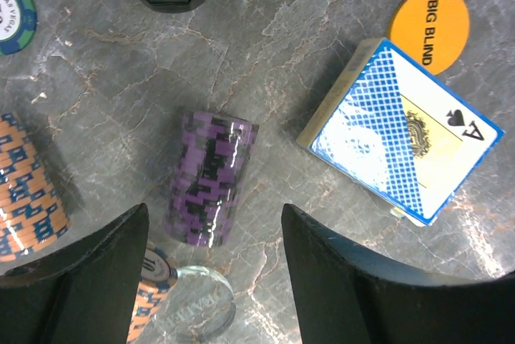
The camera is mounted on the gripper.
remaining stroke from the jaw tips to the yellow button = 9.5 cm.
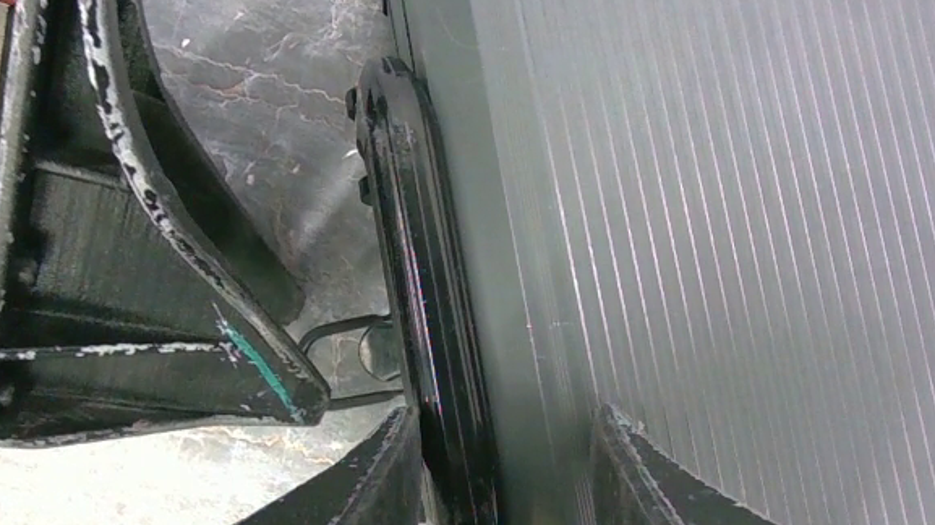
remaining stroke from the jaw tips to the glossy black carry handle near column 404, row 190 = 4.1 cm.
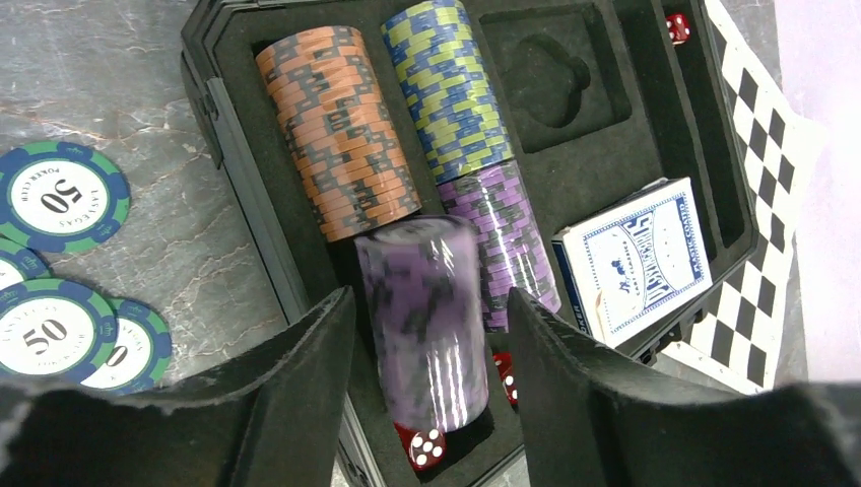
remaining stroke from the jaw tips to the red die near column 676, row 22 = 22.5 cm.
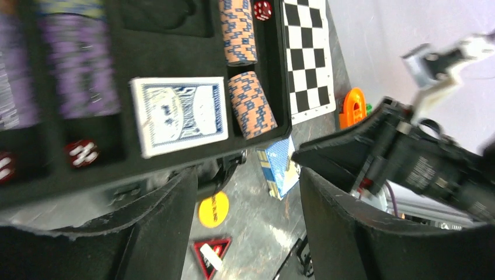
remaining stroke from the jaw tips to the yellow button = 6.5 cm.
